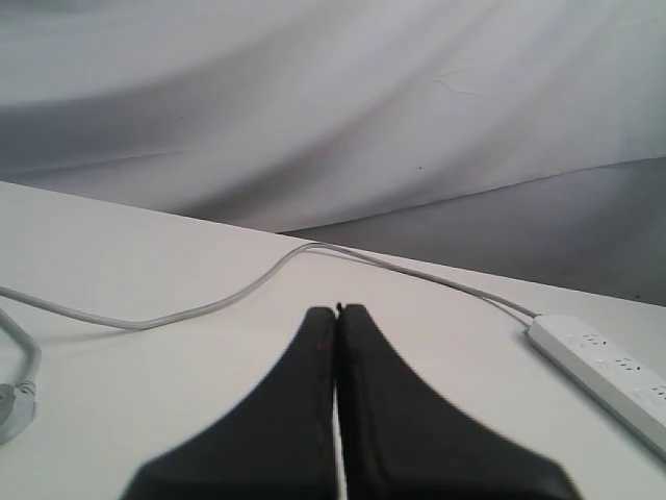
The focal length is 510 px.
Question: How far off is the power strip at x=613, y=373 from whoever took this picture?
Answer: roughly 50.7 cm

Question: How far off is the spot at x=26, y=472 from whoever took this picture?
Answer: roughly 32.5 cm

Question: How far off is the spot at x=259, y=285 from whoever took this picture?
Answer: roughly 58.6 cm

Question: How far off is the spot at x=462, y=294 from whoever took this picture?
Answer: roughly 66.7 cm

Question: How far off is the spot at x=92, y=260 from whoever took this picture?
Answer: roughly 57.5 cm

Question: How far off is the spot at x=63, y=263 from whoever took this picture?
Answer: roughly 56.0 cm

